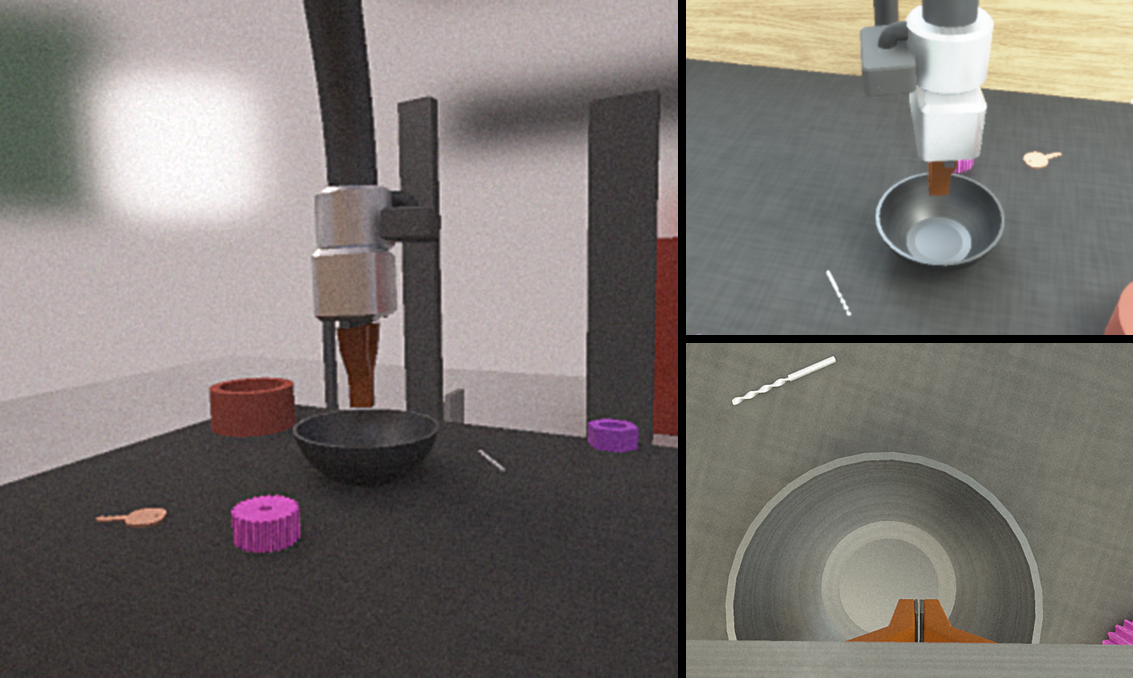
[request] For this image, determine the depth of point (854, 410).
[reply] 194 millimetres
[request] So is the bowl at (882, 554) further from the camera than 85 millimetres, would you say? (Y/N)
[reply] Y
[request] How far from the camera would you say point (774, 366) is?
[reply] 193 millimetres
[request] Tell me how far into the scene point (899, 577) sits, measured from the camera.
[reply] 193 millimetres
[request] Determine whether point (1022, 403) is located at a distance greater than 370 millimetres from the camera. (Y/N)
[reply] N
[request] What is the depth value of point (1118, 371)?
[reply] 195 millimetres
